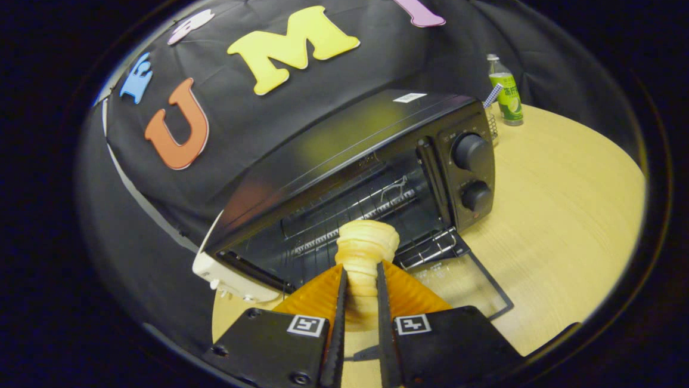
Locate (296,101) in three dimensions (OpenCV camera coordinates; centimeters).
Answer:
(-13.8, -28.9, 45.7)

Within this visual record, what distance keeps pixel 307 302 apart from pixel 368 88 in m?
0.55

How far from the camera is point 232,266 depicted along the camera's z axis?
0.18 m

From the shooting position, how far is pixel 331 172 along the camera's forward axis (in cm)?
13.0

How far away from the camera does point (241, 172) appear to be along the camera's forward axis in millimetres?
526

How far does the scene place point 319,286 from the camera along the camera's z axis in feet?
0.35

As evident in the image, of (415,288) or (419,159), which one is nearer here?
(415,288)

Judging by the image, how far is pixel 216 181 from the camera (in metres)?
0.53

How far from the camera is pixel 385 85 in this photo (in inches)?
17.67

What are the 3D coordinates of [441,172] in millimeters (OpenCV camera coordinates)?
(82, -21, 146)

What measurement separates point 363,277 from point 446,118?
142mm

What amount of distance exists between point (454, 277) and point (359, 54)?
24.18 inches

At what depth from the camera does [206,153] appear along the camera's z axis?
0.48 meters

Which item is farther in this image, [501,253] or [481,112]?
[501,253]

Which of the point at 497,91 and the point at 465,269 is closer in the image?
the point at 465,269

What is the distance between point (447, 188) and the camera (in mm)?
156

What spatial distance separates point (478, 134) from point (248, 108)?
555 mm

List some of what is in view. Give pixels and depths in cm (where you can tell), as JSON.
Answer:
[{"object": "wooden table", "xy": [566, 211]}, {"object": "black toaster oven", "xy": [357, 145]}, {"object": "small wire basket", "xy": [492, 121]}, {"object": "green-labelled bottle", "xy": [506, 91], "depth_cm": 22.5}]
